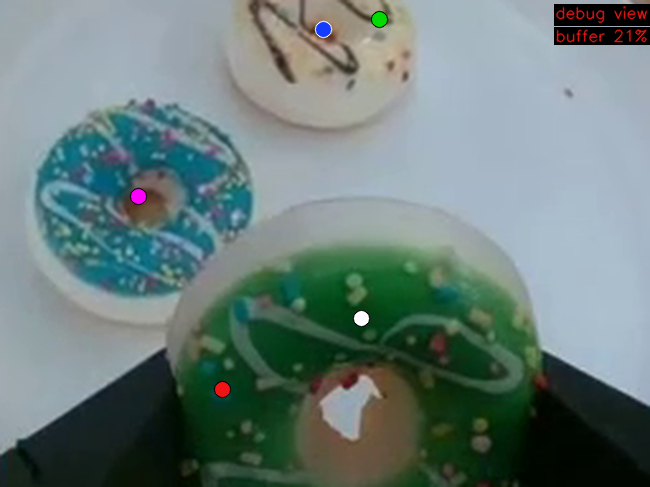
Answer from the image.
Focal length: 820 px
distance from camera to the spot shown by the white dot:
9 centimetres
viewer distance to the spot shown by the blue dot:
20 centimetres
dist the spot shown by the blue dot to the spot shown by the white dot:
13 centimetres
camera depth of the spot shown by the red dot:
9 centimetres
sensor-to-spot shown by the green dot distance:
21 centimetres
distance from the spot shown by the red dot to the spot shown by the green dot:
14 centimetres
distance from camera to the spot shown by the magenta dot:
17 centimetres
